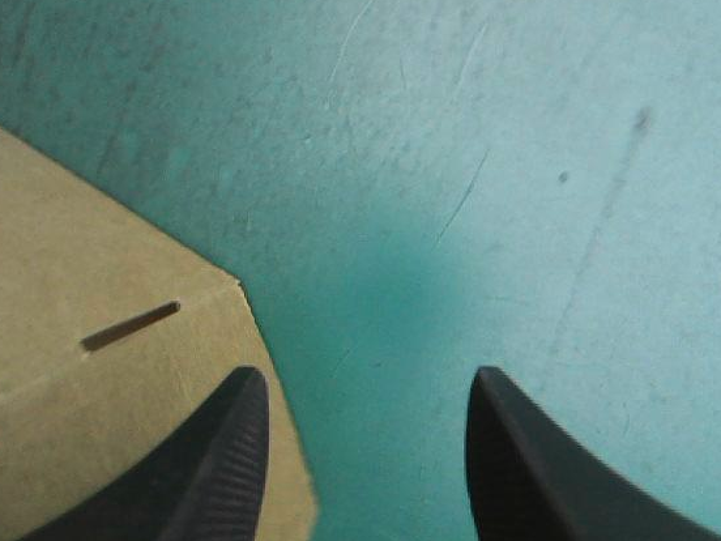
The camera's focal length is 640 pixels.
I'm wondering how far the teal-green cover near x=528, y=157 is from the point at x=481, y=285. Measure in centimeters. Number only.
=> 5.4
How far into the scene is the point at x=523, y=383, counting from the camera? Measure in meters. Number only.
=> 0.265
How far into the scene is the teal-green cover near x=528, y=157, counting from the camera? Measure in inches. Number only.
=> 10.1
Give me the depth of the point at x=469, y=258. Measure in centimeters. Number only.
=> 26.2
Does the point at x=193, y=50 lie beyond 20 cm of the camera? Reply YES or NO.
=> YES
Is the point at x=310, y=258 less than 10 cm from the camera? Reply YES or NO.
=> NO
